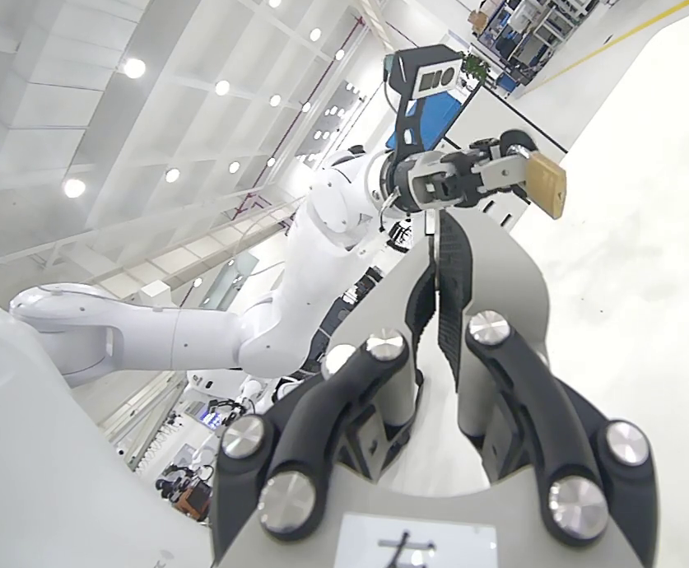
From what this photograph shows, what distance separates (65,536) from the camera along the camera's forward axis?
0.370 metres

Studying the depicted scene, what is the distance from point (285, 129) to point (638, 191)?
6.776 meters

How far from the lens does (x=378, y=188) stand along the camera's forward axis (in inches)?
15.17

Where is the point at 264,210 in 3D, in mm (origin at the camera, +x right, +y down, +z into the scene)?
(-1334, -1304, 6952)

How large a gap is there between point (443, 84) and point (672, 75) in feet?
1.068

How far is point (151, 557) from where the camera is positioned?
1.266 ft

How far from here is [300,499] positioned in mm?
69

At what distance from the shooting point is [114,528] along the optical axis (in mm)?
394

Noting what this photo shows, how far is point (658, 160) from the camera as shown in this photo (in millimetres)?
334

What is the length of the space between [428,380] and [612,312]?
1.266ft

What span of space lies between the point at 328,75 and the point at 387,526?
274.74 inches

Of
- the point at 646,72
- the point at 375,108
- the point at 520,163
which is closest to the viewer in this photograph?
the point at 520,163

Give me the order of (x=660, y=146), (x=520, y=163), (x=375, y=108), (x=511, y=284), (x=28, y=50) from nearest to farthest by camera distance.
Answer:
(x=511, y=284) → (x=520, y=163) → (x=660, y=146) → (x=28, y=50) → (x=375, y=108)

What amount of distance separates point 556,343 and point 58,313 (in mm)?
553

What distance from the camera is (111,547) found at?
0.380 metres

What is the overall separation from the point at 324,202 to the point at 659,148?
0.364m

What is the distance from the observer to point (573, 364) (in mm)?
309

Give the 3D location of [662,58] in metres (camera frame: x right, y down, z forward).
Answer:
(0.438, -0.310, 0.430)

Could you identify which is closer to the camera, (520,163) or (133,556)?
(520,163)

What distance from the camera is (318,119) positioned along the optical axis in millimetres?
6389

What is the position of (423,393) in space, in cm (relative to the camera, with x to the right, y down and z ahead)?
(12.9, 17.2, 63.6)

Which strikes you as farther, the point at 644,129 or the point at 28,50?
the point at 28,50
